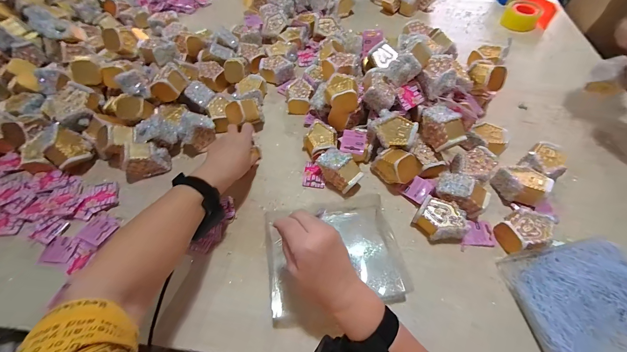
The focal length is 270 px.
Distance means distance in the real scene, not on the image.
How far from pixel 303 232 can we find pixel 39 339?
0.235 metres

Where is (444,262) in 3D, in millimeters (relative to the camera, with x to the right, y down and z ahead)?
(223, 147, 457)

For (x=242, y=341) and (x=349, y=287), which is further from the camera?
(x=242, y=341)

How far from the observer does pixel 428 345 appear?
397mm

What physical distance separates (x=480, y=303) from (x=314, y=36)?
74.4cm

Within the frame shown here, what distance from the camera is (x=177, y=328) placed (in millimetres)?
412

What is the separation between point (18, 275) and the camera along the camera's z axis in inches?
18.06

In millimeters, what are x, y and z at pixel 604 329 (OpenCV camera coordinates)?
(422, 223, 388)

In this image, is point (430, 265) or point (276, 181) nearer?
point (430, 265)

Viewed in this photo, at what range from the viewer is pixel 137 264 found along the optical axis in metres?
0.288

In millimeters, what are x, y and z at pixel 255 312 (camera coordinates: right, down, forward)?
(-90, 213, 417)

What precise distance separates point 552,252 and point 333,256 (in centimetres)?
42.3

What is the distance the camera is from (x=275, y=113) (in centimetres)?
64.8

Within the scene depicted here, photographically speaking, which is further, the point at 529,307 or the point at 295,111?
the point at 295,111

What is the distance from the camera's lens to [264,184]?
53.2cm

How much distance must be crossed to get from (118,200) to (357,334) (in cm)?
50.7

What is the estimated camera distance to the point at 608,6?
0.740 meters

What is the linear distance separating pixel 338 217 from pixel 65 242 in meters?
0.490

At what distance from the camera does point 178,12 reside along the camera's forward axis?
2.830 ft

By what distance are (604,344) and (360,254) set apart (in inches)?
14.06

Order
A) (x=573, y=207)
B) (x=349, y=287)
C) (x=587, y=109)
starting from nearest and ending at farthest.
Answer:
1. (x=349, y=287)
2. (x=573, y=207)
3. (x=587, y=109)

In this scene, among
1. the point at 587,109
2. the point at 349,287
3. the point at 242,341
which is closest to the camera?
the point at 349,287

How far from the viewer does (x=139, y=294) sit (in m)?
0.284
